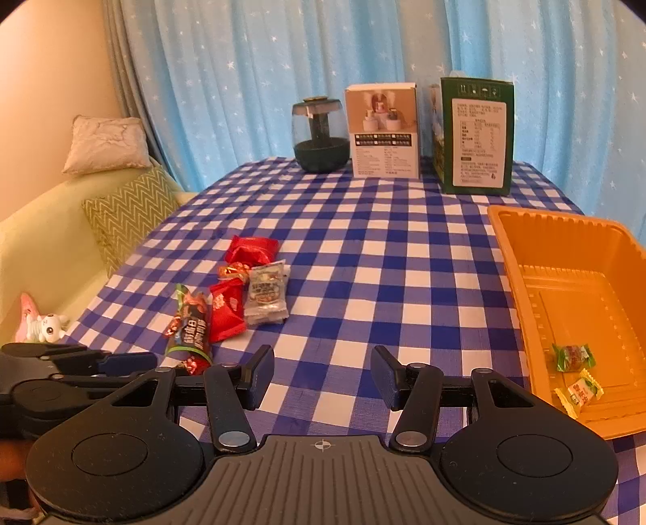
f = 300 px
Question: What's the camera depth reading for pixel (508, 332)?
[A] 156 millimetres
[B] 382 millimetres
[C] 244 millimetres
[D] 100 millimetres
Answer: [C]

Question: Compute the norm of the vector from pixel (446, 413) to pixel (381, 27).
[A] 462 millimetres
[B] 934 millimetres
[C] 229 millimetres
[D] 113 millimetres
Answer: [B]

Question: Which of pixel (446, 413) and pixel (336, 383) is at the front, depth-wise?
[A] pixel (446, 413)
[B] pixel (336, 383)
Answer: [A]

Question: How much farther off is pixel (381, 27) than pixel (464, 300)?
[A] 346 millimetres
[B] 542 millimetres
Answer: [A]

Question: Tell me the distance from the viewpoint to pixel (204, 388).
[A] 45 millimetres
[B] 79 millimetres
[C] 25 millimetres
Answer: [B]

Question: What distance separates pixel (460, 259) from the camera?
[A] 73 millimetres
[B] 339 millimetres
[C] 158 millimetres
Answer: [B]

